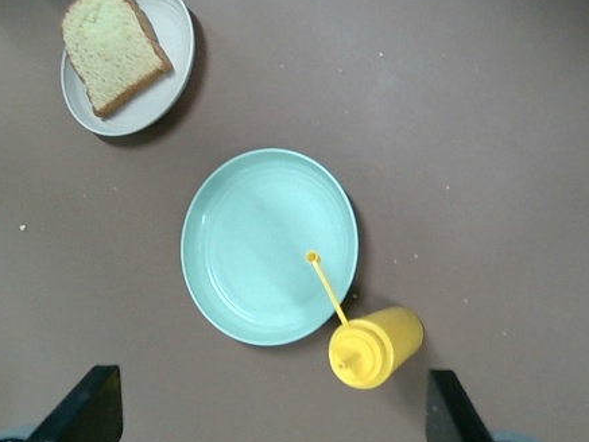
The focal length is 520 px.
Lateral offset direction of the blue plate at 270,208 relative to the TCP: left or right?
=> Left
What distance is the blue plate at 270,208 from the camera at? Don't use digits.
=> Five hundred fifty-four millimetres
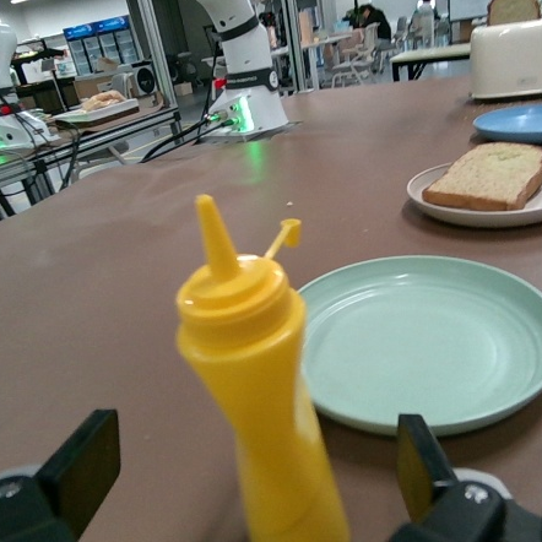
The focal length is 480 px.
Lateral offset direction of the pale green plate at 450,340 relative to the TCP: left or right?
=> Right
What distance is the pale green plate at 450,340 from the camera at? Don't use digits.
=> Three hundred forty-one millimetres
